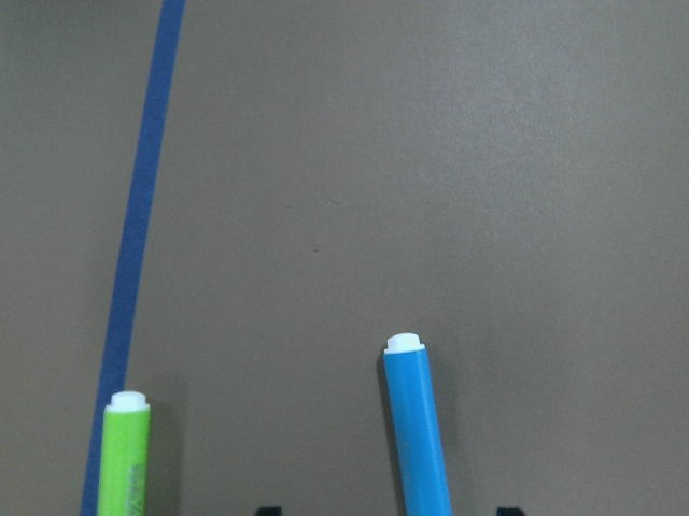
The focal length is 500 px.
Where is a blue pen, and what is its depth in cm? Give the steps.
Pixel: (405, 357)
Endpoints: (394, 429), (437, 422)
Size in the image = √((437 − 394)² + (429 − 422)²) = 44 px
Physical size ≈ 1.5 cm
Depth = focal length × physical size ÷ size in the image = 500 × 1.5 ÷ 44 = 17.0 cm
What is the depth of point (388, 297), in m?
0.19
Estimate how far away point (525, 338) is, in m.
0.19
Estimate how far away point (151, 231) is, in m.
0.20
